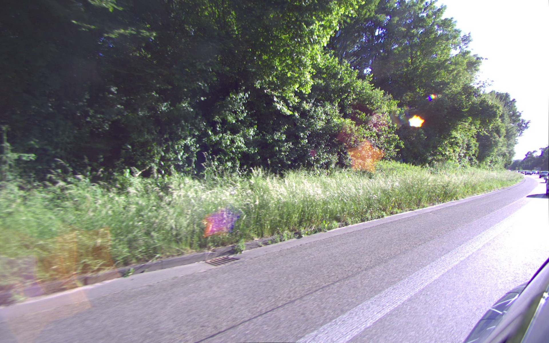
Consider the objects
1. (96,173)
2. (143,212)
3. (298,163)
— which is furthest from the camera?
(298,163)

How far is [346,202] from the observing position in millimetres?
8584

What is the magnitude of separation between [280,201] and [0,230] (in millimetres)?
4973

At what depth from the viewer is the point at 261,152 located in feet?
36.1

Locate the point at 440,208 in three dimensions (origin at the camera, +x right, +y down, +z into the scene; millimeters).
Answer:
(6709, 1522, 11246)

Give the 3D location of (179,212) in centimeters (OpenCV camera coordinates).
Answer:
(-188, 87, 585)

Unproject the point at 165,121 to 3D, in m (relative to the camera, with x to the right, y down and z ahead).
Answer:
(-3.37, -1.45, 9.09)

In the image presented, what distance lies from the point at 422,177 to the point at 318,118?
628 cm

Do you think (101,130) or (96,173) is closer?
(96,173)

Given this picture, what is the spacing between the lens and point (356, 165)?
609 inches

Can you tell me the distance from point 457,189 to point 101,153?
53.5 feet

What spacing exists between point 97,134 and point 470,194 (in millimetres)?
19463

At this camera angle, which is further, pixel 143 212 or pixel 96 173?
pixel 96 173

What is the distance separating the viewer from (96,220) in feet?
17.5

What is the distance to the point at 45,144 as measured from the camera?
668 cm

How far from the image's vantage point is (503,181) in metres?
26.6

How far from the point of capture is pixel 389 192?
10.8m

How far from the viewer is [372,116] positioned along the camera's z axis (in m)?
15.2

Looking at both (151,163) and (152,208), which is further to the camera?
(151,163)

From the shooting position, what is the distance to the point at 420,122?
23.2 m

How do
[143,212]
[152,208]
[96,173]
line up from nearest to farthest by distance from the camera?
[143,212]
[152,208]
[96,173]

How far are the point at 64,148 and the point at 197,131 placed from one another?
3708 mm

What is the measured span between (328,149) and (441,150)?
19075mm
